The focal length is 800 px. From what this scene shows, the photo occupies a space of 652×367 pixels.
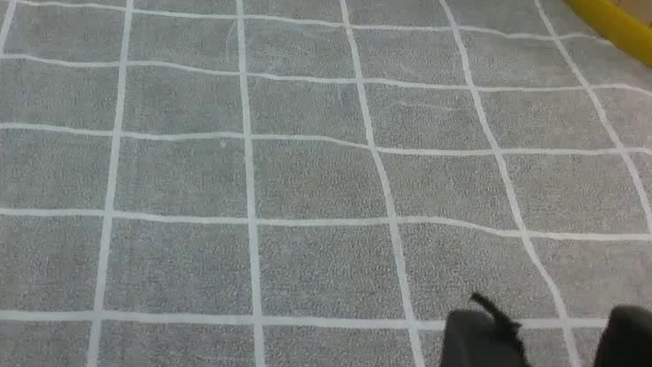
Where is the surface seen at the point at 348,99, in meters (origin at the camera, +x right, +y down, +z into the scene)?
(0.009, -0.033, 0.322)

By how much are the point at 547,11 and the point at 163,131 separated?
202 mm

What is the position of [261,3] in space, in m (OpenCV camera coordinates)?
(-0.029, -0.080, 0.356)

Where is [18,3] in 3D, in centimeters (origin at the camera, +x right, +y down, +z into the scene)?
(-12.8, -7.6, 32.4)

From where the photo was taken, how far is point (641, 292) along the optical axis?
28.2 cm

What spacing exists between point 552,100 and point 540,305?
108 millimetres

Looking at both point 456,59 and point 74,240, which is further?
point 456,59

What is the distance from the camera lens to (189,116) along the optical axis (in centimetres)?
29.7

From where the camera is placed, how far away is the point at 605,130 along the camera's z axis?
0.34 m

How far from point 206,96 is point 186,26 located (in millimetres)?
44

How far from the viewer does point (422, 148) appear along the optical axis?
31.1 cm

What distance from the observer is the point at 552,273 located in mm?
281

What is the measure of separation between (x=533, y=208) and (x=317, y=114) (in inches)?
3.39

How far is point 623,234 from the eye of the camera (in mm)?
300

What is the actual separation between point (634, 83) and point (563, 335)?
0.15 m

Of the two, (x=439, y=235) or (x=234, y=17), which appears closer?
(x=439, y=235)

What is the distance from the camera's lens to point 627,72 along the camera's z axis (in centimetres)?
36.9

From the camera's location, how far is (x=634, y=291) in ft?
0.93

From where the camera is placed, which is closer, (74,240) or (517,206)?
(74,240)

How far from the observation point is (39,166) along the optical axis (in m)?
0.27

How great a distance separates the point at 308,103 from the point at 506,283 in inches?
3.98
